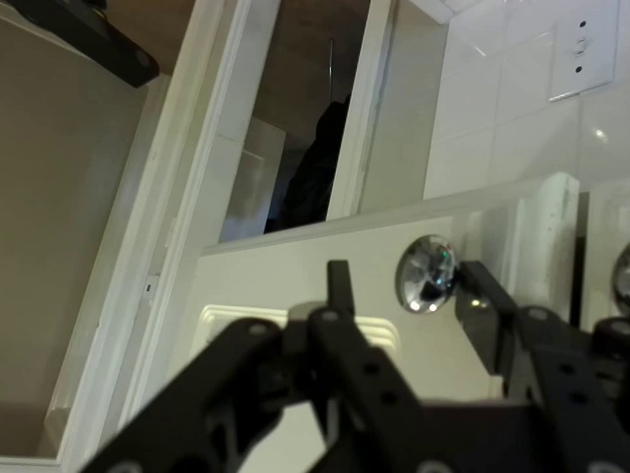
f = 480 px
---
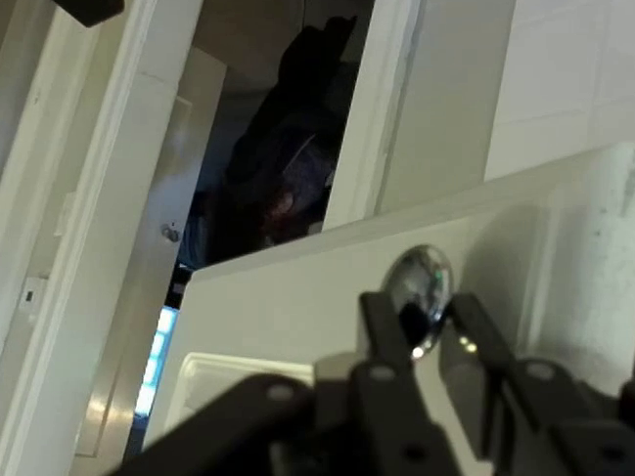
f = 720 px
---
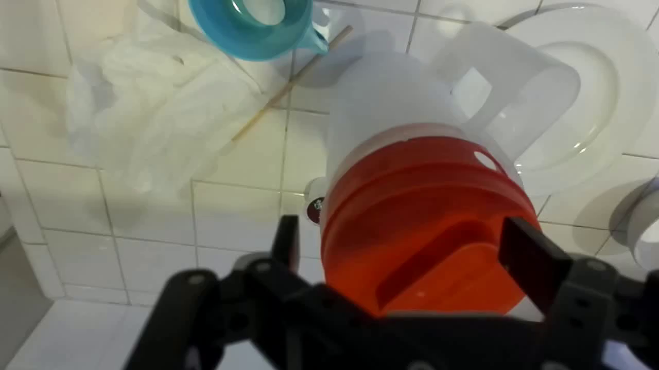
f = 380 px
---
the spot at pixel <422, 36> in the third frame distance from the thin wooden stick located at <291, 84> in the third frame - 0.5 ft.
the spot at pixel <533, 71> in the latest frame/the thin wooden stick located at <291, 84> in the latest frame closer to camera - The spot at pixel <533, 71> in the latest frame.
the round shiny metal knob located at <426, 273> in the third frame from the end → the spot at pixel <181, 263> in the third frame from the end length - 5.0 ft.
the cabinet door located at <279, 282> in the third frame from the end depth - 1.0 ft.
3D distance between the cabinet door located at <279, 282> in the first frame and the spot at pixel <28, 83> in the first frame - 9.9 ft.
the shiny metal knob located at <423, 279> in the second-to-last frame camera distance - 0.6 ft.
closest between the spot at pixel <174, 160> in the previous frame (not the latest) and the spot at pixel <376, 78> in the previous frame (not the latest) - The spot at pixel <376, 78> in the previous frame (not the latest).
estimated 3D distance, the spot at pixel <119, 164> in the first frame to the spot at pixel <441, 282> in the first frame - 10.4 ft.
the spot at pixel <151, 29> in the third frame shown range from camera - 1.2 ft.
